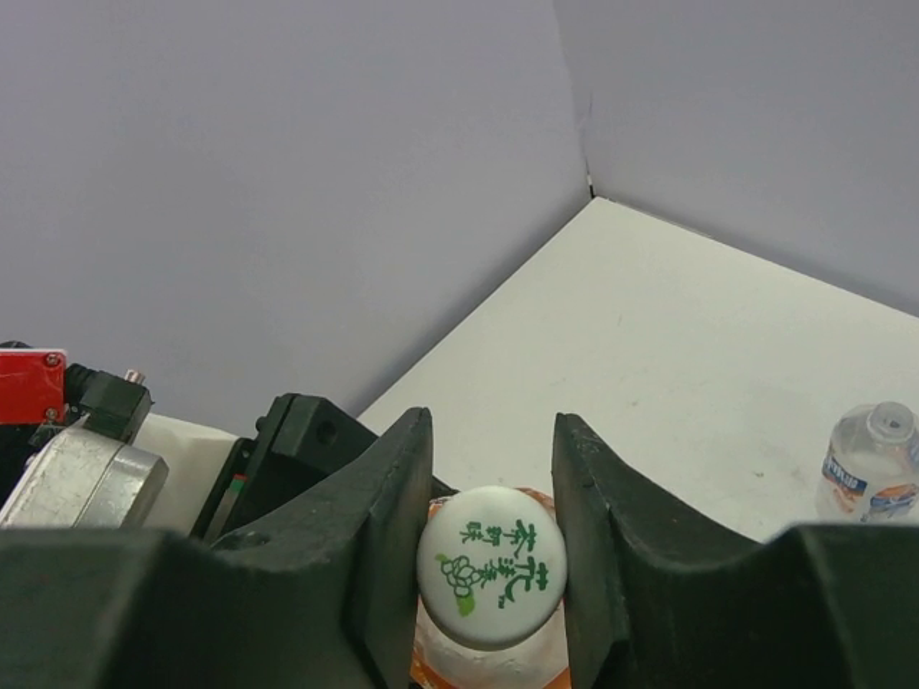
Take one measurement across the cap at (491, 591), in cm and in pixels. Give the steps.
Physical size ≈ 2.7 cm
Edge pixels: (491, 487), (491, 649)
Size in pixels = 649 − 487 = 162 px
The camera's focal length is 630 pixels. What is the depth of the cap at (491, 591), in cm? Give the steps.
Distance = focal length × physical size ÷ size in pixels = 630 × 2.7 ÷ 162 = 10.5 cm
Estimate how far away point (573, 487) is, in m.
0.109
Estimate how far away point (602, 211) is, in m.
0.979
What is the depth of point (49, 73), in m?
0.471
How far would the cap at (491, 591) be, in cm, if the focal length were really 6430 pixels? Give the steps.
Distance = focal length × physical size ÷ size in pixels = 6430 × 2.7 ÷ 162 = 107.2 cm
